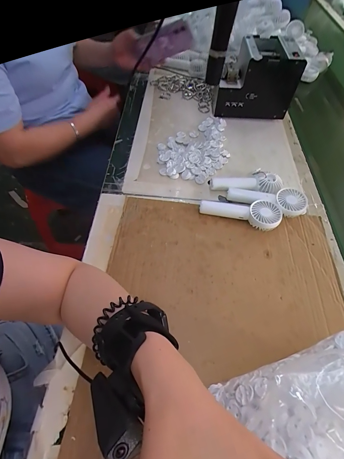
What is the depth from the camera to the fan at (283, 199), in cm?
47.9
